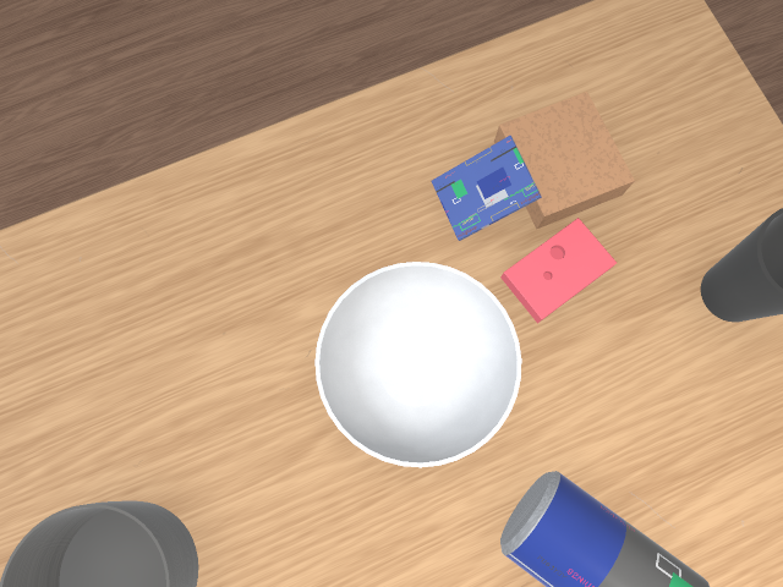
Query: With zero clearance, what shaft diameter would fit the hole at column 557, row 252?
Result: 0.5 in
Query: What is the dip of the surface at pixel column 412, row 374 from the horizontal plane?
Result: 0°
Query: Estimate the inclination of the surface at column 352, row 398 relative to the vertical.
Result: 43°
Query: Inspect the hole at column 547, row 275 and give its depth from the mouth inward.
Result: 0.2 in
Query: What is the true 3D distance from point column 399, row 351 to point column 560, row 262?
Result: 5.6 in
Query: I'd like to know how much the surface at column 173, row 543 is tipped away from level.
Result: 88°
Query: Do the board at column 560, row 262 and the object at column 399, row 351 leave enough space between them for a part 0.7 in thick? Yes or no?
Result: yes
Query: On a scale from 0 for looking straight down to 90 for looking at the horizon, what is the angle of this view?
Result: 14°
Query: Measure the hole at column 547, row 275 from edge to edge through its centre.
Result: 0.3 in
